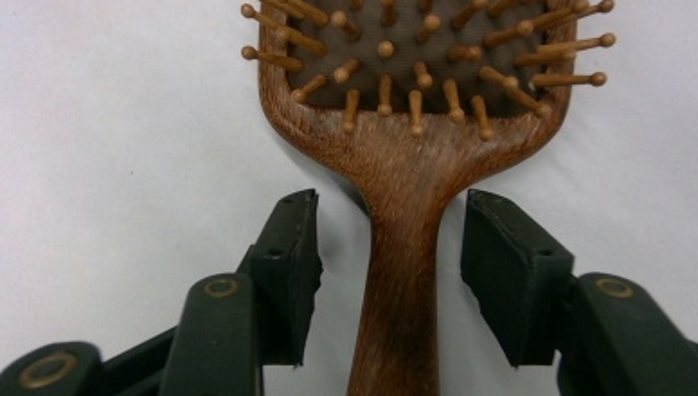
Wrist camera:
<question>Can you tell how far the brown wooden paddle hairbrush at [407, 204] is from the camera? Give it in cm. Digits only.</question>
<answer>9.9</answer>
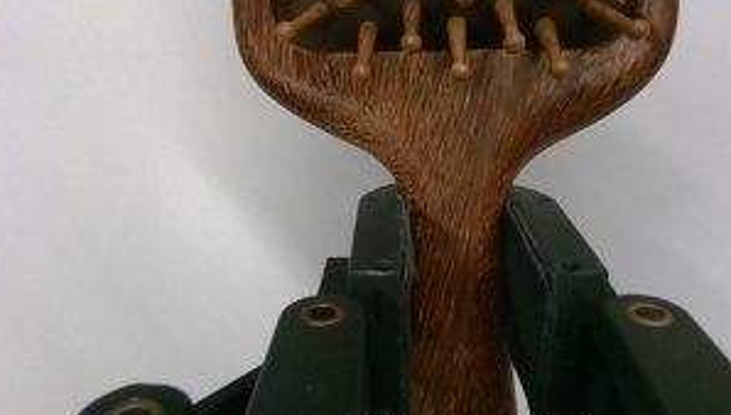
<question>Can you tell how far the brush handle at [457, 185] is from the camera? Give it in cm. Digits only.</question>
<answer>8.0</answer>
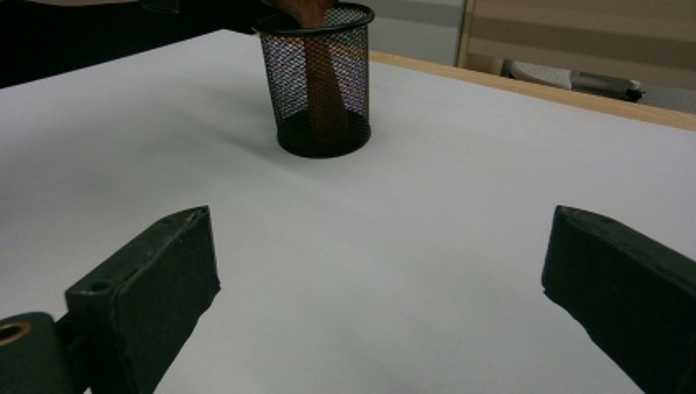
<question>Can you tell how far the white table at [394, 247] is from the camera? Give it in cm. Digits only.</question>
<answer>21.2</answer>
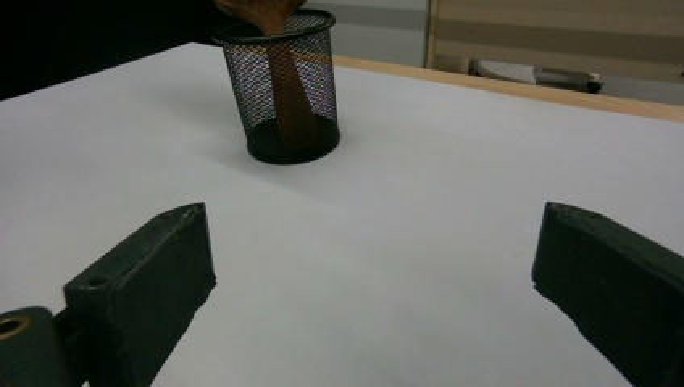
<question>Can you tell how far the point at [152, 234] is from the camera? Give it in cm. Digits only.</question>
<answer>7.2</answer>
